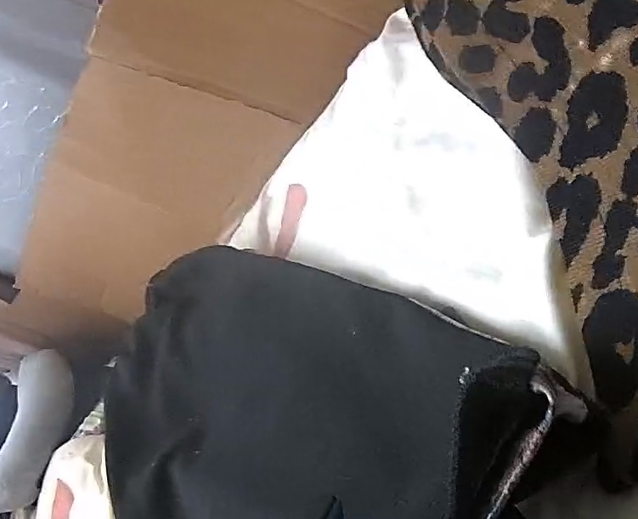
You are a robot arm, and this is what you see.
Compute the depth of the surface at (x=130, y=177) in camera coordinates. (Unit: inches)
25.8 in
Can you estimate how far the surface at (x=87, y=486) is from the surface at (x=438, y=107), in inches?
26.0 in
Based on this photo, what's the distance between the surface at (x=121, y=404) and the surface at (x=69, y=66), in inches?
14.2 in
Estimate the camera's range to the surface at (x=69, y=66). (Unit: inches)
24.8 in
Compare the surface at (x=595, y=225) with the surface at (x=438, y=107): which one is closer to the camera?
the surface at (x=595, y=225)
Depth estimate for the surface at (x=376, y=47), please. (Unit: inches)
16.0 in
